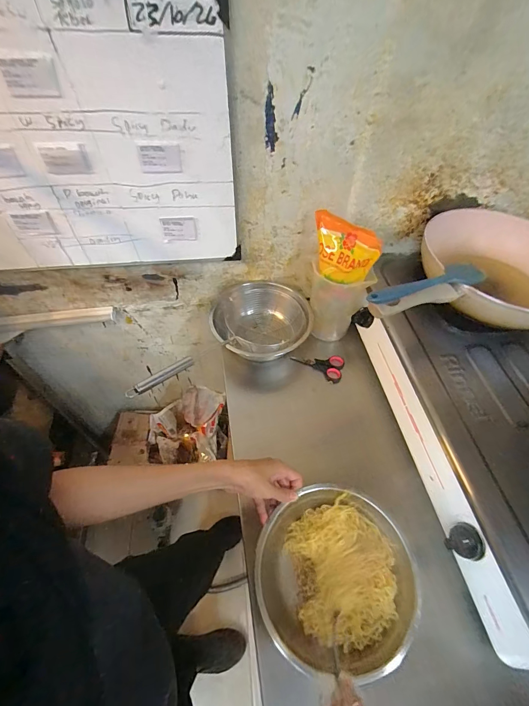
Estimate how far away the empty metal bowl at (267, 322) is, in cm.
74.3
